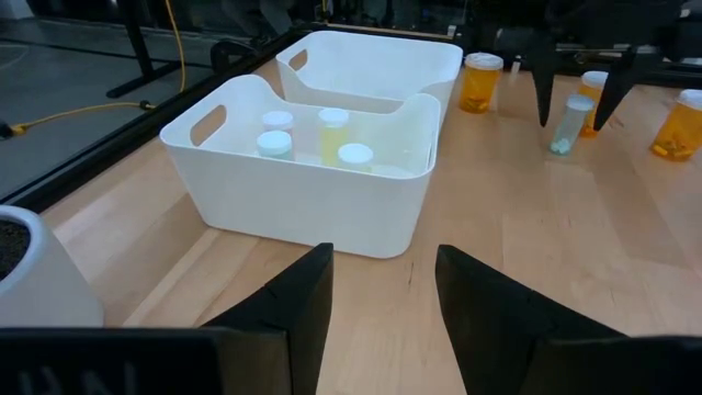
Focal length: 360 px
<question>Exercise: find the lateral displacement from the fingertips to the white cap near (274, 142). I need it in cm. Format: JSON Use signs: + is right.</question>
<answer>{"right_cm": -7.3}</answer>
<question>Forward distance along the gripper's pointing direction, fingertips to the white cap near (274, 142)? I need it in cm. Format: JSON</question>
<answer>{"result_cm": 18.0}</answer>
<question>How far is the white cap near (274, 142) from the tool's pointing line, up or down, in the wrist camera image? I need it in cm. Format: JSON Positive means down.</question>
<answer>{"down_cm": -0.4}</answer>
